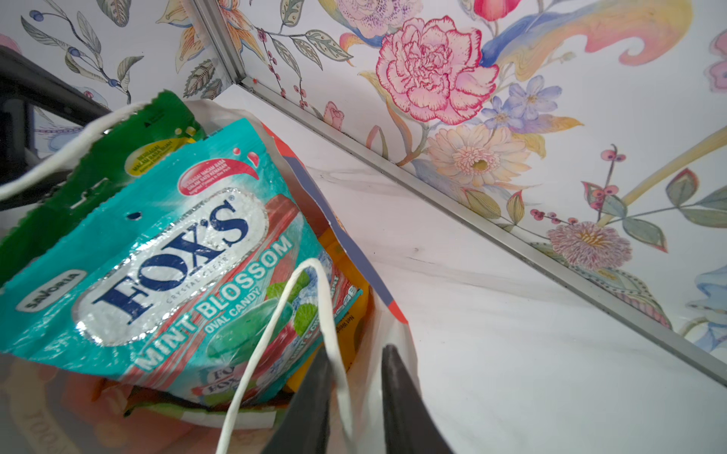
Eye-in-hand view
Prompt: between point <576, 266> and point <208, 255> which is further from camera
Response: point <576, 266>

Prompt: What's the depth to point <56, 410>?
Response: 14.4 cm

Prompt: Pick the nearer of point <578, 176> and point <189, 70>.
Response: point <578, 176>

Prompt: If I'm looking through this camera, how far away is point <642, 179>?
Response: 26.6 cm

Prompt: Compute the depth of point <482, 255> in camera coordinates.
Response: 38.5 cm

Prompt: Work out how far point <56, 410> is from point <578, 176>.
Response: 48.8 cm

Prompt: How far is point <482, 255> away from point <208, 255>?
Response: 37.3 cm

